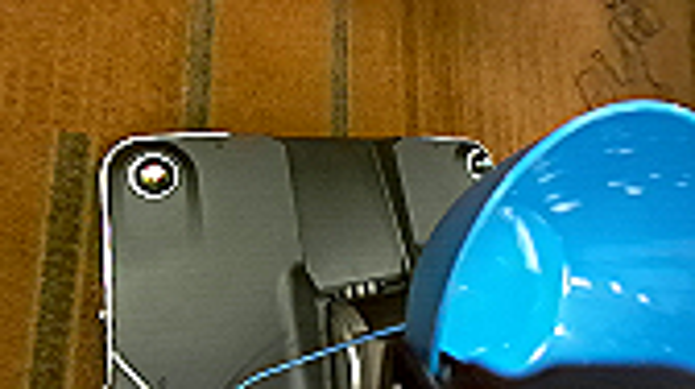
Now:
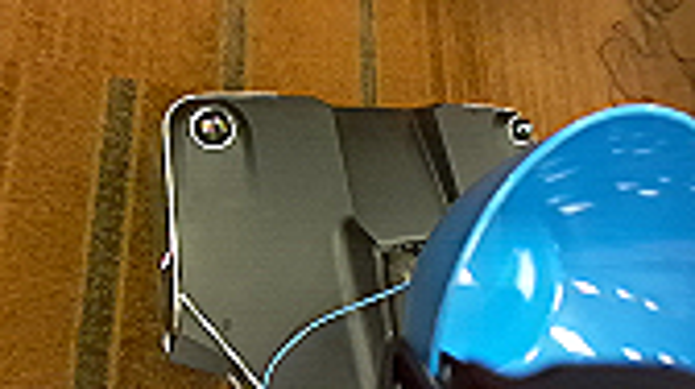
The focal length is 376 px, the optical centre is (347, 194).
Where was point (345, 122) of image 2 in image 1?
[299, 160]
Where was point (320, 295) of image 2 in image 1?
[262, 349]
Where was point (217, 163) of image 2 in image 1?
[158, 213]
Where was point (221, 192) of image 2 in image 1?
[162, 242]
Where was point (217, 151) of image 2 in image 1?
[157, 200]
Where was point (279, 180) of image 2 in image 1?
[225, 227]
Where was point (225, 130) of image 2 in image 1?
[167, 179]
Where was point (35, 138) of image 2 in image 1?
out of view
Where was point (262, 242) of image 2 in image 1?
[204, 293]
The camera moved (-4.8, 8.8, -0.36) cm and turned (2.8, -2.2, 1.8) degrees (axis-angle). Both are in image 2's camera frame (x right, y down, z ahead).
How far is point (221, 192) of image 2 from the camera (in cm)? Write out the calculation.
In image 1: (162, 242)
Lens distortion: small
Without the rotation = (162, 242) rotated by (-2.8, 2.2, -1.8) degrees = (180, 265)
Disparity in y = 265 - 192 = 73 px
Pixels from centre = 265 - 194 = 71 px
Depth = (focal length · move down - pixels from centre · move ahead) / disparity = (376 · 8.8 - 71 · (-0.36)) / 73 = (3308.8 - (-25.56)) / 73 = 3334.36 / 73 = 45.7 cm
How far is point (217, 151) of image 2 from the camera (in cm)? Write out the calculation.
In image 1: (157, 200)
Lens distortion: small
Without the rotation = (157, 200) rotated by (-2.8, 2.2, -1.8) degrees = (175, 224)
Disparity in y = 224 - 151 = 73 px
Pixels from centre = 224 - 194 = 30 px
Depth = (focal length · move down - pixels from centre · move ahead) / disparity = (376 · 8.8 - 30 · (-0.36)) / 73 = (3308.8 - (-10.8)) / 73 = 3319.6 / 73 = 45.5 cm
